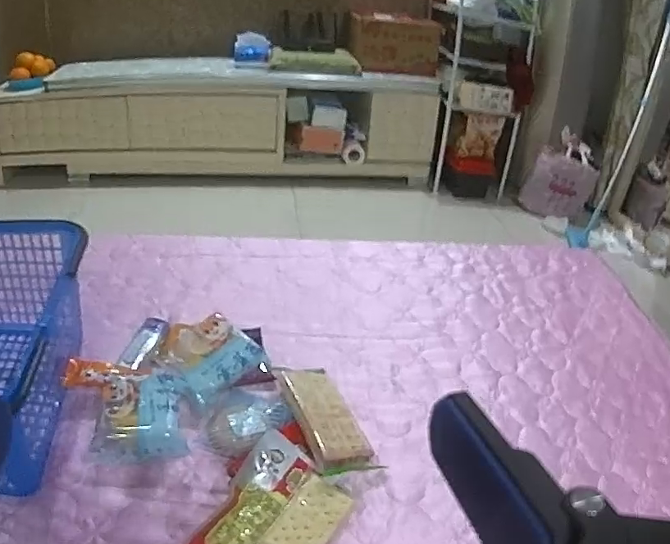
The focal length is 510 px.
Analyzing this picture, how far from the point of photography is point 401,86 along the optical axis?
168.5cm

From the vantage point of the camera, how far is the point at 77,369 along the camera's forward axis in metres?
0.411

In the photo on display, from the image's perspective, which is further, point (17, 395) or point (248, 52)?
point (248, 52)

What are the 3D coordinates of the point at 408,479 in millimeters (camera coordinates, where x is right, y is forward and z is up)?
(69, 401, -175)

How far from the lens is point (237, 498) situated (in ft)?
1.117

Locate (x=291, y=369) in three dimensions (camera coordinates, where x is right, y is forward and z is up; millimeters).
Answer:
(-41, 495, -97)

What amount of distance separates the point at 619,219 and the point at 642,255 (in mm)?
231

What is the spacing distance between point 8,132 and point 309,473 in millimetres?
1751

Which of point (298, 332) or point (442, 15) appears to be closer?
point (298, 332)

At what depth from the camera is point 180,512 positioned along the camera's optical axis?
1.130 feet

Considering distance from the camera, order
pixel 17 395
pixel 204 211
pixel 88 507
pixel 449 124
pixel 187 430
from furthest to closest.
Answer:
pixel 449 124 → pixel 204 211 → pixel 187 430 → pixel 88 507 → pixel 17 395

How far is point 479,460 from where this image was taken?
3.65 inches

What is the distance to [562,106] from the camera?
173.0cm

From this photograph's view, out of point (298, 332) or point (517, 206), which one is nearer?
point (298, 332)

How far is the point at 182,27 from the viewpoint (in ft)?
5.693

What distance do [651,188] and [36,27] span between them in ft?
8.853

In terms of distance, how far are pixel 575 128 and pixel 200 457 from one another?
6.279 ft

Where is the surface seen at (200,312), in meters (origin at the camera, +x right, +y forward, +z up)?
(-0.149, 0.549, -0.046)

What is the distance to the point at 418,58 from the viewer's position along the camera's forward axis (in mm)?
1699

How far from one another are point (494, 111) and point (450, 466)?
71.63 inches

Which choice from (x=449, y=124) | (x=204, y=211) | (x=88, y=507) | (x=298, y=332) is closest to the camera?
(x=88, y=507)

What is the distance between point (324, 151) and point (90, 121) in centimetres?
84.7

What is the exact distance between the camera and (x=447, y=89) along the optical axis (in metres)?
1.703
